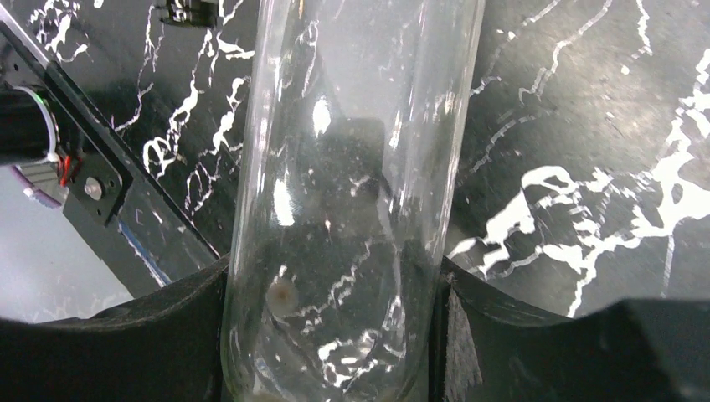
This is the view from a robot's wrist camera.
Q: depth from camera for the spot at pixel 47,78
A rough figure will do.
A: 311 mm
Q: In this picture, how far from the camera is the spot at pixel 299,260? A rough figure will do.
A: 86 mm
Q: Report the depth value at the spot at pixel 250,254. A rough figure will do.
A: 88 mm
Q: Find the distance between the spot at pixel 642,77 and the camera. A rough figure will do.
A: 146 mm
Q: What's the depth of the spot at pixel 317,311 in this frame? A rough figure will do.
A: 86 mm
